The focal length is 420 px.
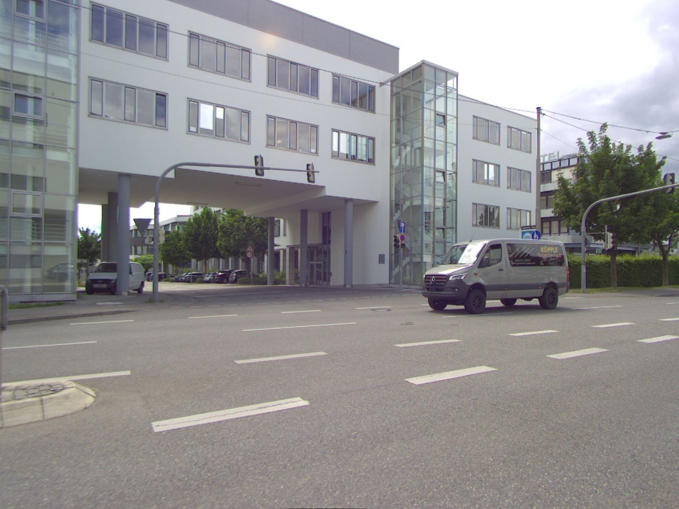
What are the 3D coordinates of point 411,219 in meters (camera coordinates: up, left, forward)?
(2.20, -4.75, 27.91)

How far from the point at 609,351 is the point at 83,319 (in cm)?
1142

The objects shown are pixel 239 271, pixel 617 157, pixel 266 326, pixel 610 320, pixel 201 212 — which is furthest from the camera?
pixel 201 212

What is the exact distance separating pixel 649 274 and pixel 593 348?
3467cm

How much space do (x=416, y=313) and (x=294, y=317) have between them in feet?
11.4

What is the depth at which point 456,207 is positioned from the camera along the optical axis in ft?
116

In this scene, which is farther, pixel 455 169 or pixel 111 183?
pixel 455 169

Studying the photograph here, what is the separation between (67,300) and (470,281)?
539 inches

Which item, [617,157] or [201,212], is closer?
[617,157]

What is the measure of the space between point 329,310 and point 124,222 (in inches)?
589

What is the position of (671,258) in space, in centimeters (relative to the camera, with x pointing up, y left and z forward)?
(-28, -2764, 3561)

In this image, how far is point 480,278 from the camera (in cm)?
1386

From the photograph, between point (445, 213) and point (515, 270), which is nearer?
point (515, 270)

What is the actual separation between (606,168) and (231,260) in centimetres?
5246

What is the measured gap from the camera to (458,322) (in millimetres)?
10055

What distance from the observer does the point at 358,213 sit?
32.6 metres

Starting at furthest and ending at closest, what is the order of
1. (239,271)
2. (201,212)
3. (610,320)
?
(201,212)
(239,271)
(610,320)

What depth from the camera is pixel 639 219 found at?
89.5ft

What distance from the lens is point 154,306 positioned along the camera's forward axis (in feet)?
44.8

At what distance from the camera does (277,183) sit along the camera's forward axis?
95.9 feet

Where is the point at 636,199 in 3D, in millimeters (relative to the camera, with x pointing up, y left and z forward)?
(3343, -18594, 26744)

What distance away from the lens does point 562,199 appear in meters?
29.1

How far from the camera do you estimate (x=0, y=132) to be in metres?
17.6
